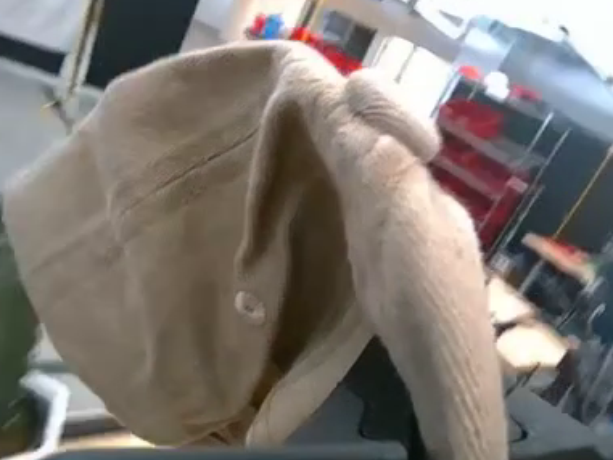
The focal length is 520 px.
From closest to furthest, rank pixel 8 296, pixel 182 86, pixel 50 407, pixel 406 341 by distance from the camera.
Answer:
pixel 406 341, pixel 182 86, pixel 8 296, pixel 50 407

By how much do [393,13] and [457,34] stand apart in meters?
0.70

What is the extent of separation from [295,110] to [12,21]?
470.2cm

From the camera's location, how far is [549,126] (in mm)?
4698

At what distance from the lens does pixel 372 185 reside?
0.09 m

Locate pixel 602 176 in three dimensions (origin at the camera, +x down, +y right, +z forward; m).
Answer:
(-0.484, 2.628, 4.365)

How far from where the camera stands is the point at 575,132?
4.55 metres

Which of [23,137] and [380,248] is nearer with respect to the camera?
[380,248]

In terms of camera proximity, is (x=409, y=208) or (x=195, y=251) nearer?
(x=409, y=208)

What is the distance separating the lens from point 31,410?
497 millimetres

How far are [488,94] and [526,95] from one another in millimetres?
388

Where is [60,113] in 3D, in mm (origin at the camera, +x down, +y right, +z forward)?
(-920, -1935, 4423)

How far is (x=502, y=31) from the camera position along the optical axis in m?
5.04

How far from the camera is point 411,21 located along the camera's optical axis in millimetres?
5352

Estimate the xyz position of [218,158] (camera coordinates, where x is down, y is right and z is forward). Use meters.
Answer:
(-0.018, -0.022, 0.137)

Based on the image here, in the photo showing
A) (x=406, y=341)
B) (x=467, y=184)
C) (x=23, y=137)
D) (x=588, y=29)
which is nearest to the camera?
(x=406, y=341)

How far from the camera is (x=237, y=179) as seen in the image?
0.444 ft

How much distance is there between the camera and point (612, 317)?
11.186ft

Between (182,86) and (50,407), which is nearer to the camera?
(182,86)

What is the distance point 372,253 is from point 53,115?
189.60 inches

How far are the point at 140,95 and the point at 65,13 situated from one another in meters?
4.68

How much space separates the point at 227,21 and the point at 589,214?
3.78 metres

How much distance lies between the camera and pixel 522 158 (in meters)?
4.84
